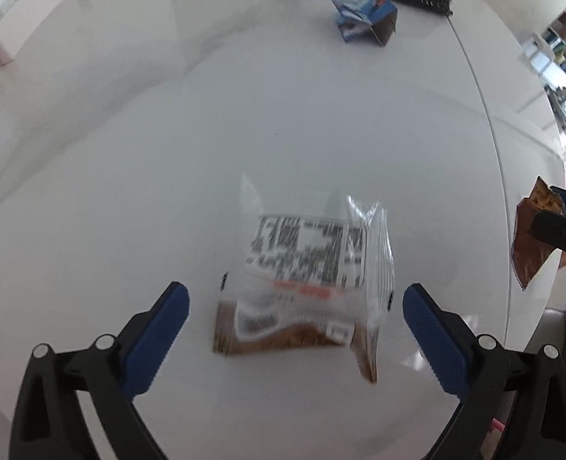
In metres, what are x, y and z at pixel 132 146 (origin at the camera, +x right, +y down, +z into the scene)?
(-0.112, -0.059, 0.165)

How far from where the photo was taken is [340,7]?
176mm

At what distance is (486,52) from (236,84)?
1.208 feet

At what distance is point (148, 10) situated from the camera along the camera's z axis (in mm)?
196

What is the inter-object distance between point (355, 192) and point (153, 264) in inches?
5.51

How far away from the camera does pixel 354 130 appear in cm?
18.1

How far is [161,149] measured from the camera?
0.17m

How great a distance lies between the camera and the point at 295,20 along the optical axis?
20.2 centimetres

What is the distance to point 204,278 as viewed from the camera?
154 millimetres

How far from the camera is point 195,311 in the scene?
0.15 meters

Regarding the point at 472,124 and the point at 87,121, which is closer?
the point at 87,121

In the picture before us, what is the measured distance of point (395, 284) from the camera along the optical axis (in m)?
0.16

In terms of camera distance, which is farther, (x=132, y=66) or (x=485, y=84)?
(x=485, y=84)

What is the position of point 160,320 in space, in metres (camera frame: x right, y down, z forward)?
(-0.044, 0.032, 0.083)

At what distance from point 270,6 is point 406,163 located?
21.5cm

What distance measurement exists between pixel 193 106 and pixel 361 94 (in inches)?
5.24

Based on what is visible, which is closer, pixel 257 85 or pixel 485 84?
pixel 257 85

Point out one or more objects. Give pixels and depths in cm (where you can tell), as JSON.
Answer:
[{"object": "clear plastic wrapper", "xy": [307, 275]}, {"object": "white table", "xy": [256, 129], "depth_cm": 17.4}]
